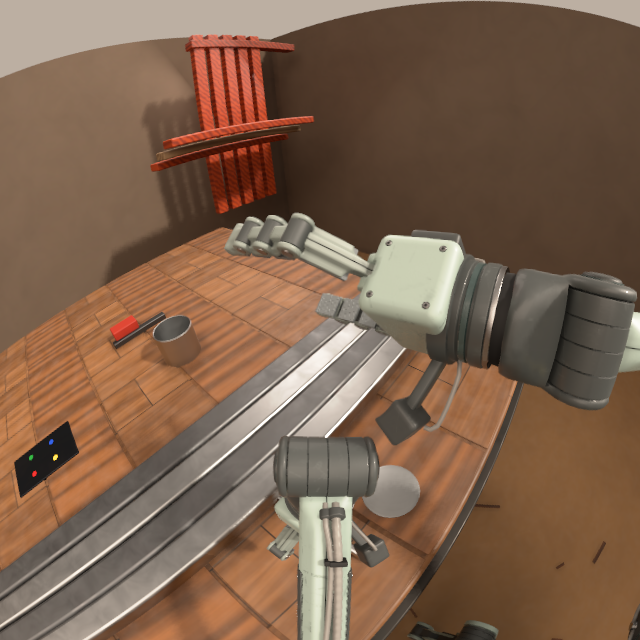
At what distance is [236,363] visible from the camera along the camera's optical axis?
2.432ft

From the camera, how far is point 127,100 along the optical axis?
1.628 metres

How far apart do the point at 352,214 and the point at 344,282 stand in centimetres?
208.5

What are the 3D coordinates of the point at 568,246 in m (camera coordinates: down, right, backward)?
(-0.525, 1.775, -1.679)

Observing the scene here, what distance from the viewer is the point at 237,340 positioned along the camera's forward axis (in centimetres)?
81.3

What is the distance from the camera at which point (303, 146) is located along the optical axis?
2792mm

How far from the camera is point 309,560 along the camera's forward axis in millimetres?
166

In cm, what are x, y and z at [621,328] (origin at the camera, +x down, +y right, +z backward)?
(0.4, 15.0, -10.3)

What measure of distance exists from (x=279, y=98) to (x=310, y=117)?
116.8cm

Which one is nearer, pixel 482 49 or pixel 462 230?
pixel 482 49

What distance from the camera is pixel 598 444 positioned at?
3.637 ft

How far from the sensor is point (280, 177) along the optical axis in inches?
123.25

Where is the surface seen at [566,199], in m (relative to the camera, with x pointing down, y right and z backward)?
(-0.820, 1.678, -1.534)

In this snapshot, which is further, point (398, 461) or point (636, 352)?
point (398, 461)

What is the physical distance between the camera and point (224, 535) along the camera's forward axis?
1.237 feet

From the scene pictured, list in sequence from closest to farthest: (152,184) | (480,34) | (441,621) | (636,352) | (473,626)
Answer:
1. (636,352)
2. (473,626)
3. (441,621)
4. (480,34)
5. (152,184)

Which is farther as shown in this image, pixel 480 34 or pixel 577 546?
pixel 480 34

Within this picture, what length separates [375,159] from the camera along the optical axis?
2394 millimetres

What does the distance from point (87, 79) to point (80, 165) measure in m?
0.679

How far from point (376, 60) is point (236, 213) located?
1.937m

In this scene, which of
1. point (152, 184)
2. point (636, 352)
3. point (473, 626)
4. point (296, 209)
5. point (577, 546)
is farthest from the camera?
point (296, 209)

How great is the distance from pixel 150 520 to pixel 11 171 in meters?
2.389

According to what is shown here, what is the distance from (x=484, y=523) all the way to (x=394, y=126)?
8.723 feet
